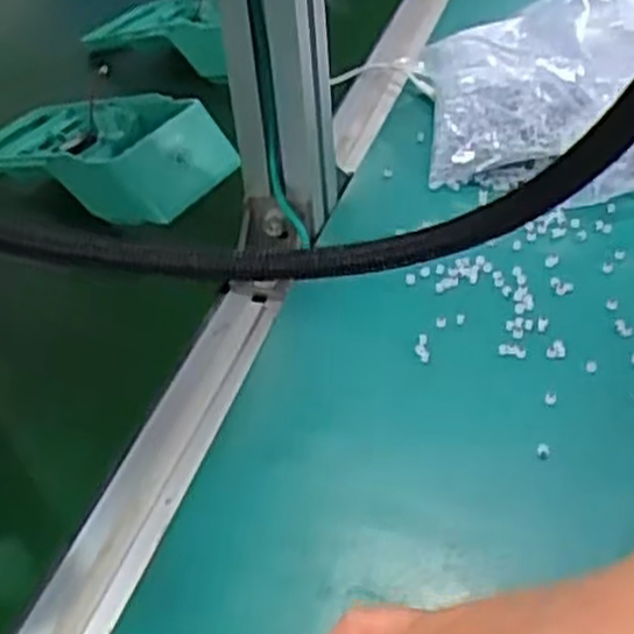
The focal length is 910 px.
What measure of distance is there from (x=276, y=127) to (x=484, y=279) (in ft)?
0.450

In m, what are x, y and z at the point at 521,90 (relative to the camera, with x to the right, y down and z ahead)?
(0.128, -0.142, 0.567)

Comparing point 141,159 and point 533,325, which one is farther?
point 141,159

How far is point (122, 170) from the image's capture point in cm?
52.4

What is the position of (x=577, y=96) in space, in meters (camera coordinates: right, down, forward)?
(0.161, -0.137, 0.559)

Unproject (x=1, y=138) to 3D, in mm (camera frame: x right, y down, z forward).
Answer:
(-213, -121, 626)

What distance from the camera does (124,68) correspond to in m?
0.731

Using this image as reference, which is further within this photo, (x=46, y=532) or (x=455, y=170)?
(x=455, y=170)

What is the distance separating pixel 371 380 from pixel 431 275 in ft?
0.269

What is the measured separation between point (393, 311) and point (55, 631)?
0.224m

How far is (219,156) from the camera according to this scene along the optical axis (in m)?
0.547

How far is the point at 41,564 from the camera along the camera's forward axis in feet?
1.299

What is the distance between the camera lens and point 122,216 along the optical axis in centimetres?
53.2

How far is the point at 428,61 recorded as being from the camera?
62.8 centimetres

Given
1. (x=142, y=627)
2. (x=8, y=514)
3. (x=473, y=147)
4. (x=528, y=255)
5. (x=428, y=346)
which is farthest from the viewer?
(x=473, y=147)

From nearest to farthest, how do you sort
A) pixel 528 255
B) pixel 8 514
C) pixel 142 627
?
pixel 142 627 → pixel 8 514 → pixel 528 255

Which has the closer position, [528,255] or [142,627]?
[142,627]

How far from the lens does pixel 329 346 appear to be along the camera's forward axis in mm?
455

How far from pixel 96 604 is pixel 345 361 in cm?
16.1

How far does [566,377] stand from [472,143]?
0.597 feet

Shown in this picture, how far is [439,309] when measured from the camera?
47.8 centimetres

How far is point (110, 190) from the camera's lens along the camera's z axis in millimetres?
528

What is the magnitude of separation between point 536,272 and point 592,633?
28.4cm
